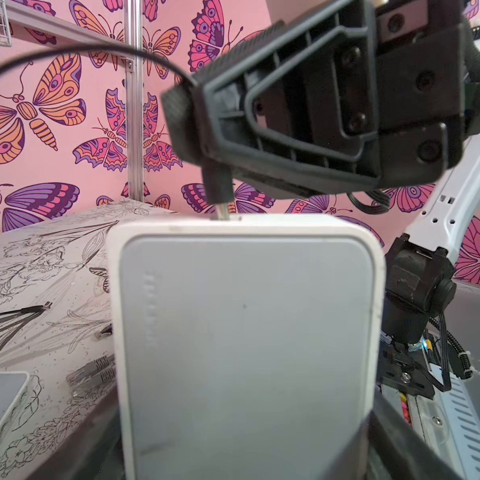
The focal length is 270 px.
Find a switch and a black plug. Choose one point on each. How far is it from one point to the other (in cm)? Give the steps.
Switch: pixel (247, 332), depth ≈ 6.9 cm
Black plug: pixel (218, 187), depth ≈ 7.4 cm
Difference in the image plane ≈ 3.6 cm
Depth difference = 7.4 - 6.9 = 0.5 cm
Total distance = sqrt(difference in the image plane^2 + depth difference^2) = sqrt(3.6^2 + 0.5^2) = 3.6 cm
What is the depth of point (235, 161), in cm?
7.1
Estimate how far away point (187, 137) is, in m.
0.07
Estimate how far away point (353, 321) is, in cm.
6.9
